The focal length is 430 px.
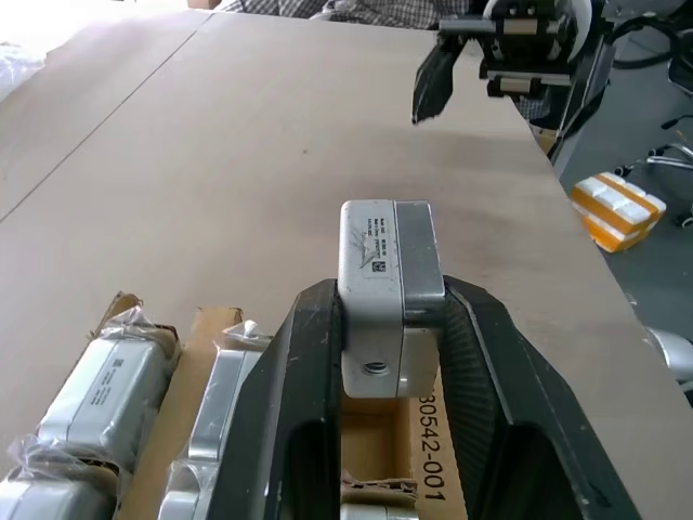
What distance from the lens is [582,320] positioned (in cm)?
23.6

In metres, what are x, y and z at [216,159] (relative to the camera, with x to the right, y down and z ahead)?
(-0.099, -0.078, 0.319)

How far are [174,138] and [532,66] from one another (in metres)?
0.26

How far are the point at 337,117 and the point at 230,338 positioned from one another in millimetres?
278

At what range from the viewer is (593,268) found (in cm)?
26.7

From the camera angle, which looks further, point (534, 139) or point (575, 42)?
point (534, 139)

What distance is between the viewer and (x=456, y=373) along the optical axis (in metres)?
0.08

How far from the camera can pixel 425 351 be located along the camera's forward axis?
0.308 feet

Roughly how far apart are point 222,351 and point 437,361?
0.281ft

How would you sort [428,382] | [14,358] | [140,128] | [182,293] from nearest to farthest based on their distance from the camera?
[428,382] → [14,358] → [182,293] → [140,128]

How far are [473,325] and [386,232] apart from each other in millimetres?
34

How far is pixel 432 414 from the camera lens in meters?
0.15

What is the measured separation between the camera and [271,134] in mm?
351

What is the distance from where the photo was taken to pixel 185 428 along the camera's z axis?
14.1 centimetres

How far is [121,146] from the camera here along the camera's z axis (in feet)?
1.05

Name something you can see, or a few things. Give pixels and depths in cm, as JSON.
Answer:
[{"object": "tray", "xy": [381, 459], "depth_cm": 16.6}]

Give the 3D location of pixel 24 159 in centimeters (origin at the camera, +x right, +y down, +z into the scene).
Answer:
(-23.1, -7.4, 29.9)

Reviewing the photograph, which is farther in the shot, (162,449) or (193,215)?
(193,215)
